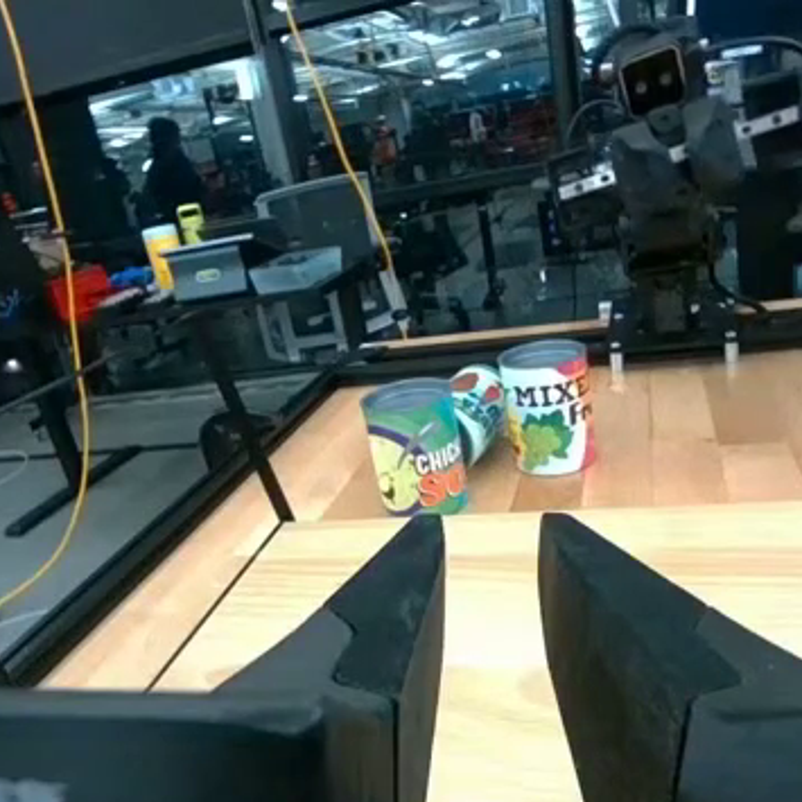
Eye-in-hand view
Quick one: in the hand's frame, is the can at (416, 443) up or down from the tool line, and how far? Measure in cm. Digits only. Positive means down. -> 12.7
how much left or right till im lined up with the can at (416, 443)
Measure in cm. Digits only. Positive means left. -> 1.4
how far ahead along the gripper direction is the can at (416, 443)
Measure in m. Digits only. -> 0.351
